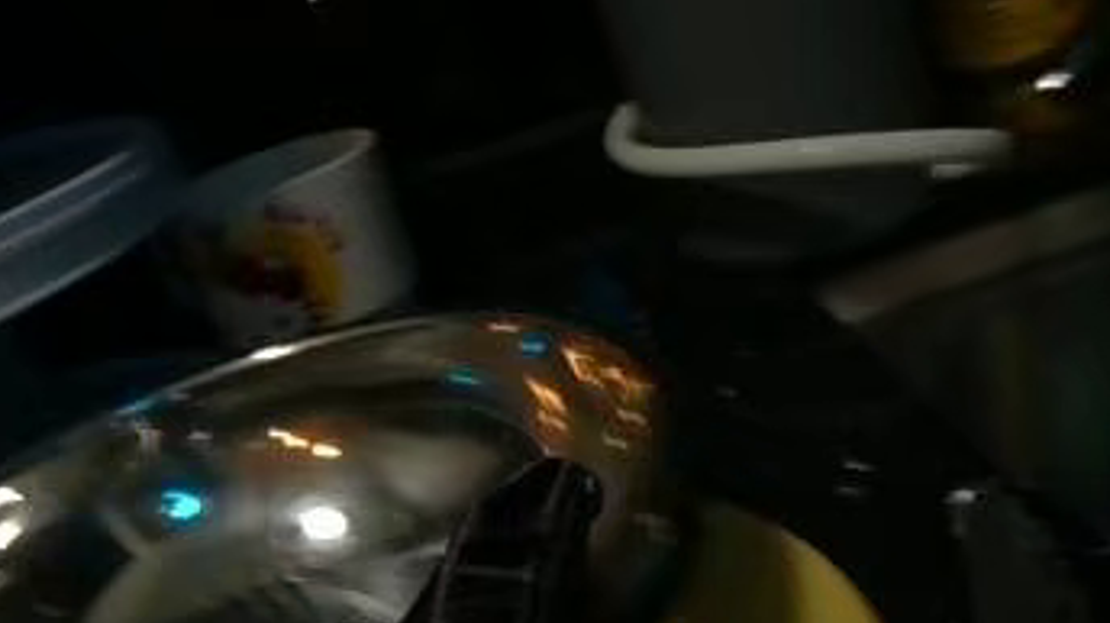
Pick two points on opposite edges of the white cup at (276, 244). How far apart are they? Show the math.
Physical size ≈ 8.1 cm
Edges: (184, 273), (391, 210)
Size in pixels = √((391 - 184)² + (273 - 210)²) = 216 px
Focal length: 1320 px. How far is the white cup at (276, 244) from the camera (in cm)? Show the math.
Distance = focal length × physical size / size in pixels = 1320 × 8.1 / 216 = 49.5 cm
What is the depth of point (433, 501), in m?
0.273
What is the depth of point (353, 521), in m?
0.274
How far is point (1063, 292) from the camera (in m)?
0.517
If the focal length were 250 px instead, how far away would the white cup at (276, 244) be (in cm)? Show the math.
Distance = focal length × physical size / size in pixels = 250 × 8.1 / 216 = 9.4 cm
